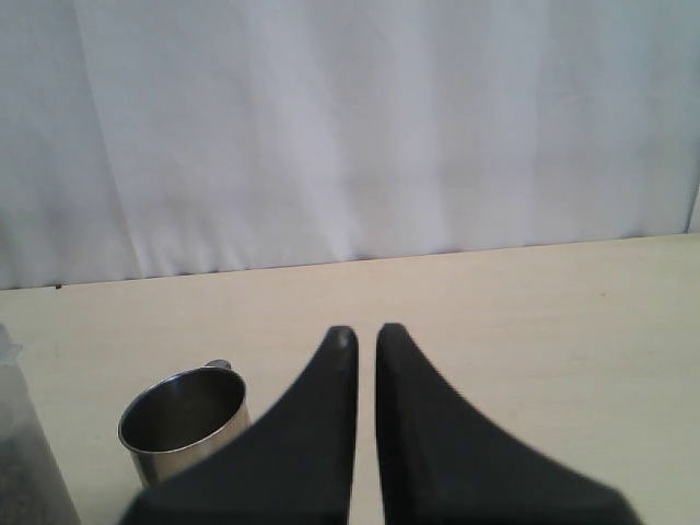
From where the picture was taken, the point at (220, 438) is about 34.2 cm away.
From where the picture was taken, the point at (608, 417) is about 41.1 cm away.
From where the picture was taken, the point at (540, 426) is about 41.1 cm away.
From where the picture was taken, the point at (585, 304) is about 56.3 cm away.
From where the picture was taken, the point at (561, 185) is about 68.1 cm away.
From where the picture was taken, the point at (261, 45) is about 62.7 cm away.
